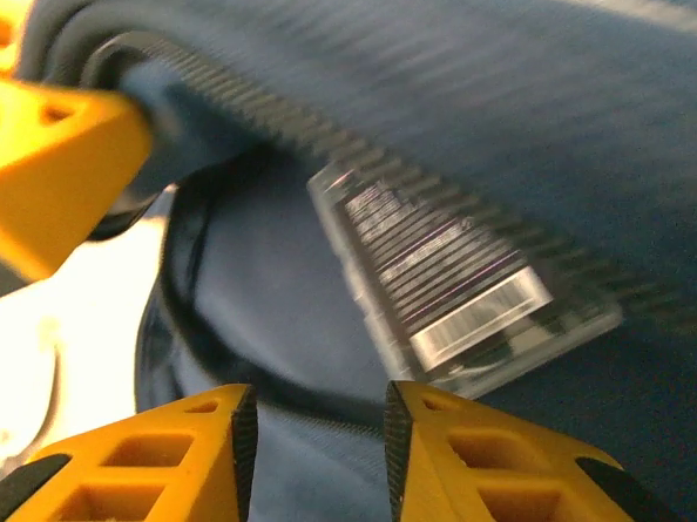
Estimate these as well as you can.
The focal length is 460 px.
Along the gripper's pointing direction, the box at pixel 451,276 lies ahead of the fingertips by 0.034 meters.
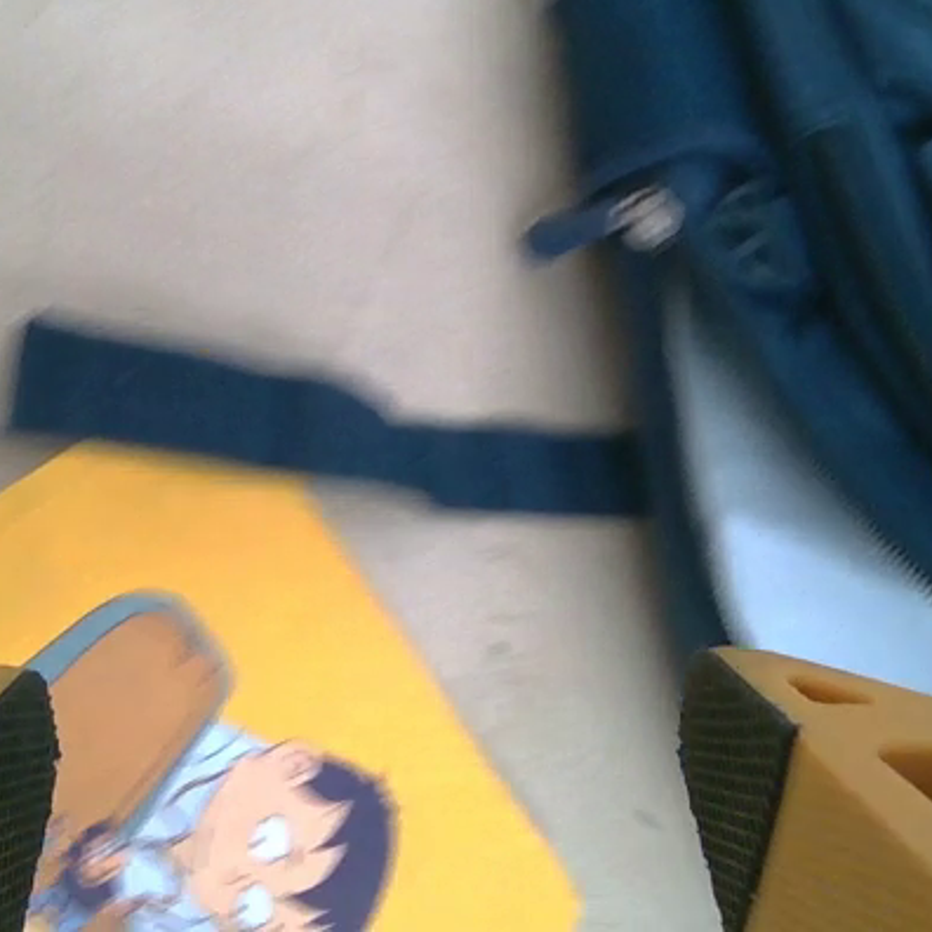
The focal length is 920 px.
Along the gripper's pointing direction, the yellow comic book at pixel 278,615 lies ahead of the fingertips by 0.079 meters.
